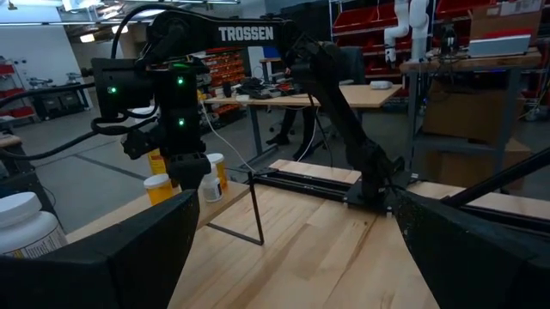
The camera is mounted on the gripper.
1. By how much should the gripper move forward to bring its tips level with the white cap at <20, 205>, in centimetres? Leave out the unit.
17.9
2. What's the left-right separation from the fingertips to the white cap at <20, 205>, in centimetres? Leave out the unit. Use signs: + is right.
-30.4
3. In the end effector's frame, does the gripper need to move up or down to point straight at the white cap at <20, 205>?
down
